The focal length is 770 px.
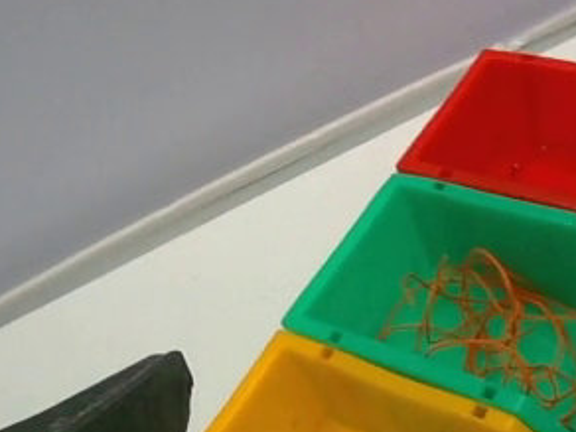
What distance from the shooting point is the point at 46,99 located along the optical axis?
0.566 m

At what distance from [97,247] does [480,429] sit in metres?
0.390

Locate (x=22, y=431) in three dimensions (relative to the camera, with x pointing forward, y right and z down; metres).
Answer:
(0.109, -0.035, 0.029)

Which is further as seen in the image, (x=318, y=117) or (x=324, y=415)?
(x=318, y=117)

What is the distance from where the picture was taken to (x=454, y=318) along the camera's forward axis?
455mm

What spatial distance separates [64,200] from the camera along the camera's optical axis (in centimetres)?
61.6

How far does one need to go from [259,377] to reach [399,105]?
1.054ft

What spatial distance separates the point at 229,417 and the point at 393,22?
357mm

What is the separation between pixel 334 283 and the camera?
421mm

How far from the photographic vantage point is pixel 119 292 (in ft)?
1.931

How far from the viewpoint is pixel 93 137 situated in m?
0.594

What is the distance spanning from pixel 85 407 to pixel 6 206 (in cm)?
52.0

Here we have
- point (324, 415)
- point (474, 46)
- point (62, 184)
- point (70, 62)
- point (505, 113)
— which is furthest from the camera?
point (474, 46)

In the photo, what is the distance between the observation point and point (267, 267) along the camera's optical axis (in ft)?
1.808

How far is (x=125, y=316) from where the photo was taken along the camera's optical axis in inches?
22.45

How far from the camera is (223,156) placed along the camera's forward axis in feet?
2.092

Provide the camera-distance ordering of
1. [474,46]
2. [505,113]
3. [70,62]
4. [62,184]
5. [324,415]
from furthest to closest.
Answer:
[474,46] → [62,184] → [70,62] → [505,113] → [324,415]

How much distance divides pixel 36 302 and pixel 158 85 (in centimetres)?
19.4

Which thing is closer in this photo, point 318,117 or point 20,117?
point 20,117

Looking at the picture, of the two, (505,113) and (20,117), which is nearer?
(505,113)

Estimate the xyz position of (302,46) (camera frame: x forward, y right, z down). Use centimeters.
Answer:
(60.1, 1.3, -12.7)

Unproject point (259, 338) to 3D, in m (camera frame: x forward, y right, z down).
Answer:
(0.510, -0.018, 0.080)

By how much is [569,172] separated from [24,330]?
0.407 m
